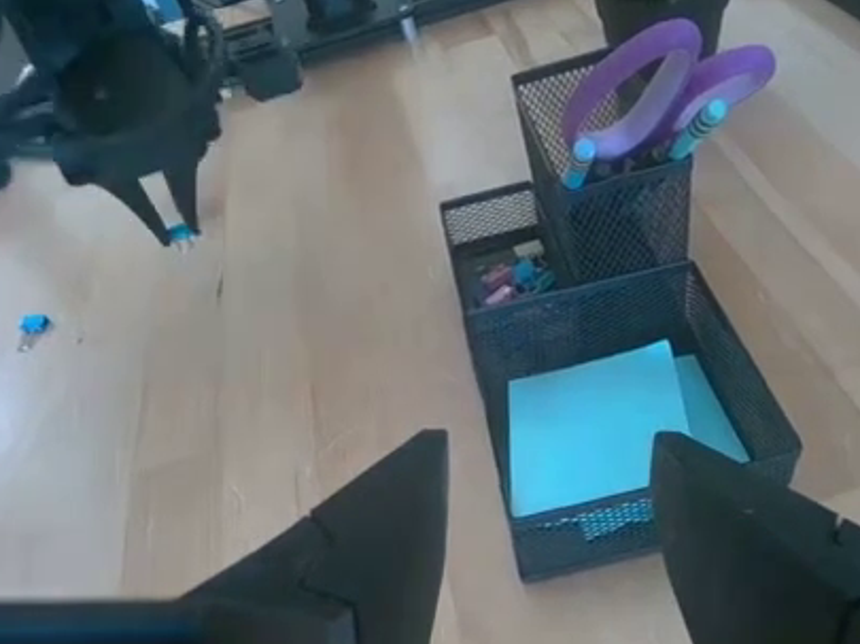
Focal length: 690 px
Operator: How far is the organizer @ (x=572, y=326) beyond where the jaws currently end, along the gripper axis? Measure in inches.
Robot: Something like 8 in.
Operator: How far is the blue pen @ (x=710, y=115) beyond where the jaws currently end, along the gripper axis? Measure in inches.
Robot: Something like 5 in.
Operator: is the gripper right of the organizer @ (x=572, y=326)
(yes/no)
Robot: no
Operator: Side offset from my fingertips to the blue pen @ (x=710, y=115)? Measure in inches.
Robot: Around 2 in to the right.
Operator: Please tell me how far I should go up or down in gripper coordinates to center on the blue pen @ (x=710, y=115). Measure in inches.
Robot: Shift 2 in up.
